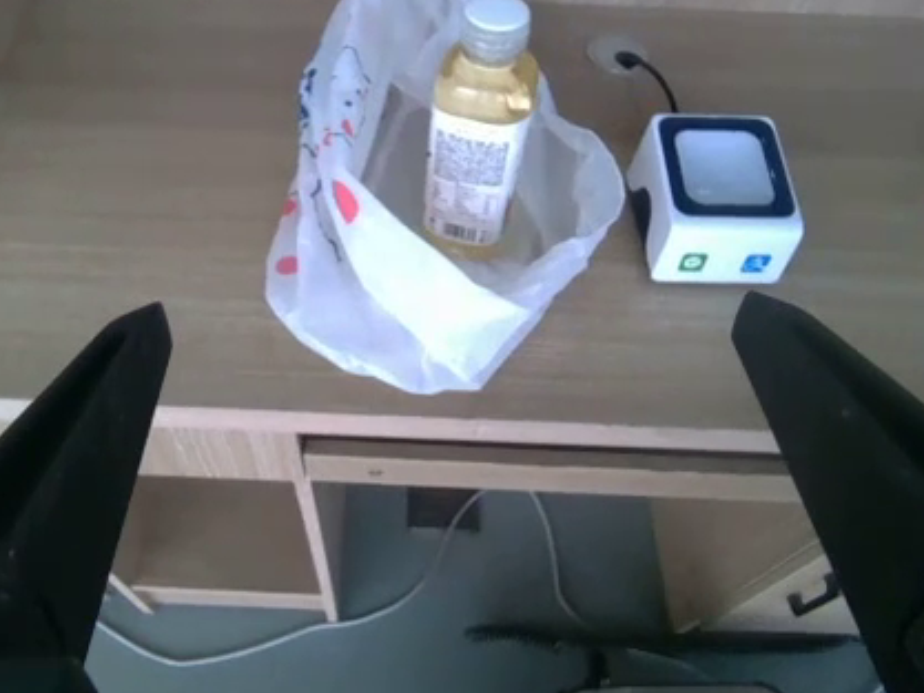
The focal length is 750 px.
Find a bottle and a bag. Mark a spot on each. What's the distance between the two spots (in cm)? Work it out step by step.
Bottle: pixel (486, 85), depth ~ 42.2 cm
Bag: pixel (417, 319), depth ~ 43.2 cm
Difference across the image ~ 13.9 cm
Depth difference = 43.2 - 42.2 = 1.0 cm
Distance = sqrt(difference across the image**2 + depth difference**2) = sqrt(13.9**2 + 1.0**2) = 13.9 cm
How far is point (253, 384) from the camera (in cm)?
47.0
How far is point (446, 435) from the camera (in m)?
0.472
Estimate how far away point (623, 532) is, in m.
1.127
